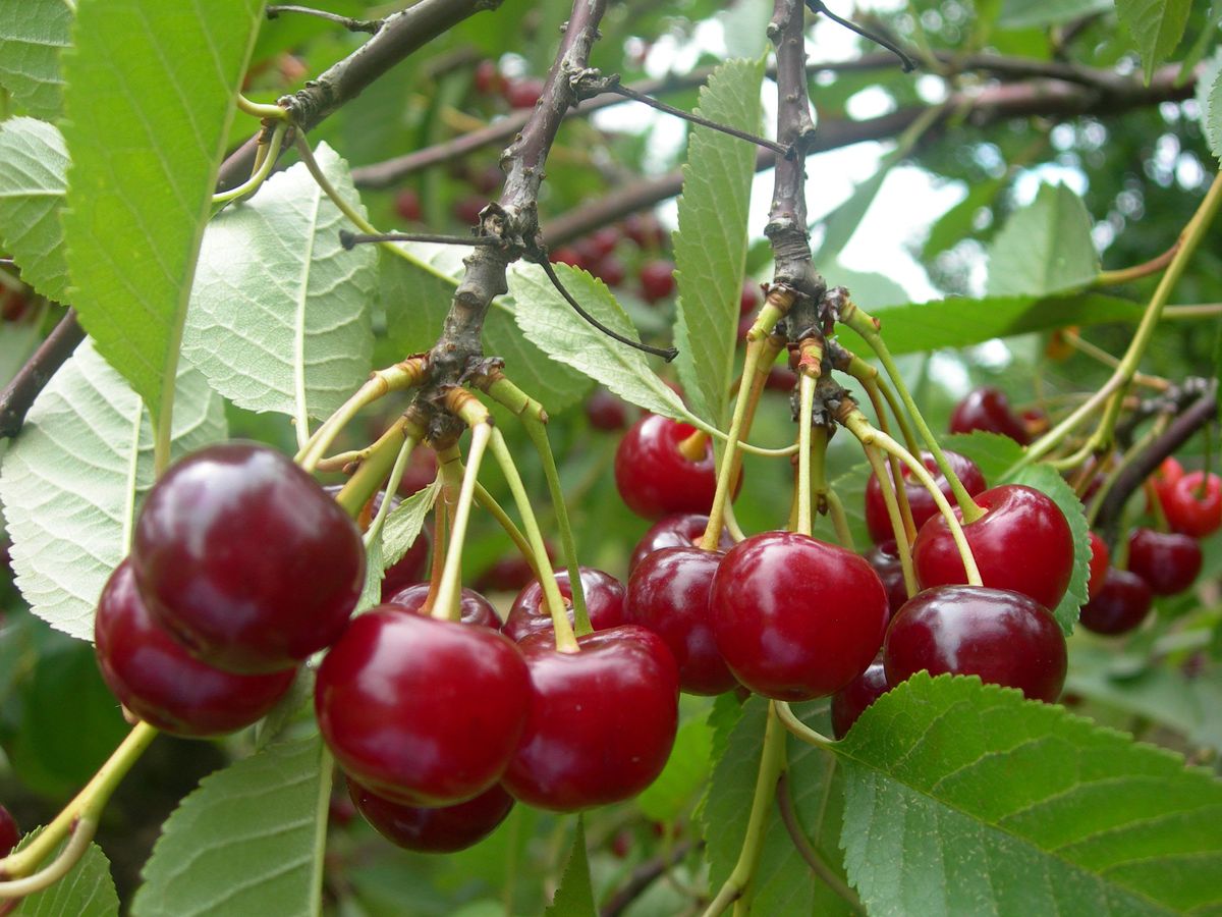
From the camera's viewpoint, the farther of the surface at [43, 62] and the cherry at pixel [246, 557] is the surface at [43, 62].
The large leaf at pixel [715, 236] lies at roughly 20.9 centimetres from the camera.
Comparing the surface at [847, 633] with the surface at [293, 498], the object at greater depth is the surface at [847, 633].
The cherry fruit skin at pixel [422, 705] appears at a camera distance of 14.3 centimetres.
The camera is separated from the surface at [788, 655] by 16.3 centimetres.
